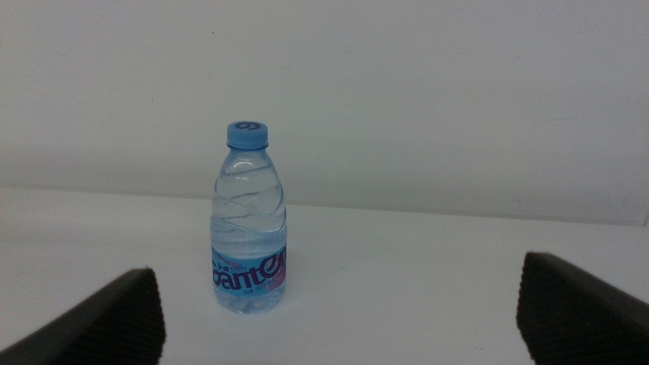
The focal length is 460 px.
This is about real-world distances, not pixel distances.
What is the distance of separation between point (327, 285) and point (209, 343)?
129 millimetres

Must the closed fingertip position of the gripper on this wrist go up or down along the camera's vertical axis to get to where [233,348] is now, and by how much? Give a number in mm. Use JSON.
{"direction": "down", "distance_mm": 102}

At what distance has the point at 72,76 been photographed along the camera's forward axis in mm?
593

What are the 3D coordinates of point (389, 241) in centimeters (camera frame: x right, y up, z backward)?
(7.8, -7.0, -53.9)

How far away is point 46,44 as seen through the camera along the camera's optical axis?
0.575m

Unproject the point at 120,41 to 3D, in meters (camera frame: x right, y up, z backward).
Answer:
(-0.253, 0.175, -0.573)

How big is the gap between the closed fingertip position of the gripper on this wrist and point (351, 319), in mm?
307

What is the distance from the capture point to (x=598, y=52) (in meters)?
0.564

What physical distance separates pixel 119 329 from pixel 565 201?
2.217 ft

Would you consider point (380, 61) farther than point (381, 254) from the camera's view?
Yes

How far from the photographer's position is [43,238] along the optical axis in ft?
1.566

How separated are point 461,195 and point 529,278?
1.842ft

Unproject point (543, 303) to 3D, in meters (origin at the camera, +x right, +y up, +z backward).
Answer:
(0.051, -0.028, -0.107)

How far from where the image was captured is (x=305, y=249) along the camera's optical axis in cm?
51.0

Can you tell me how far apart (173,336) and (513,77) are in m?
0.488

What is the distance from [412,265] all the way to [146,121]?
39.4cm

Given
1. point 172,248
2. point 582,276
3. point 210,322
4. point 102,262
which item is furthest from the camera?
point 172,248

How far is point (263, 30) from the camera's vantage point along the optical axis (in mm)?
565

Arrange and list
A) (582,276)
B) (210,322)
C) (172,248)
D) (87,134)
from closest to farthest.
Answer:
(582,276)
(210,322)
(172,248)
(87,134)

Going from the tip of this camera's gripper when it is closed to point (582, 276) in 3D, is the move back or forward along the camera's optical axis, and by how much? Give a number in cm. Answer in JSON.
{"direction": "back", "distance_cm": 2.0}

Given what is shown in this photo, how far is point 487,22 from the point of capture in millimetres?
554

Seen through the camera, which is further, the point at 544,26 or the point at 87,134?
the point at 87,134

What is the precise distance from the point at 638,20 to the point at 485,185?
26.6 cm

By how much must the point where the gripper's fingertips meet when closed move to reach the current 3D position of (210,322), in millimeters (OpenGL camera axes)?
(-104, -89, -276)

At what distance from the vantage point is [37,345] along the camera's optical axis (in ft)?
0.268

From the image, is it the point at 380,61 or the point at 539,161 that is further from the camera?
the point at 539,161

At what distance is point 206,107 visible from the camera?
609 mm
